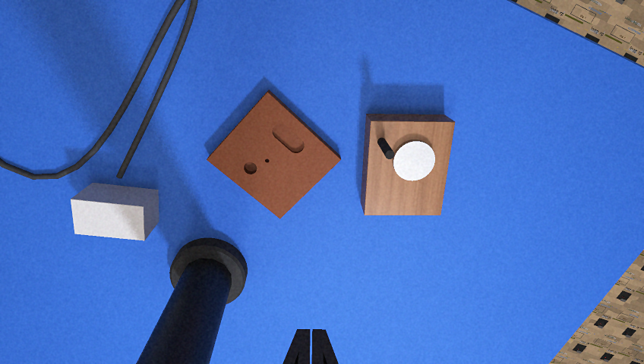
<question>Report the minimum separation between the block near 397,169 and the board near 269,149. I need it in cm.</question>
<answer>2.6 centimeters</answer>
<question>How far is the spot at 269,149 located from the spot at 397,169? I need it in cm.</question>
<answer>13.5 centimeters</answer>
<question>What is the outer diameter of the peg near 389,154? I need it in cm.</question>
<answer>0.8 centimeters</answer>
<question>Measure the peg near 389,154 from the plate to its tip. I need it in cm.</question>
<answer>4.2 centimeters</answer>
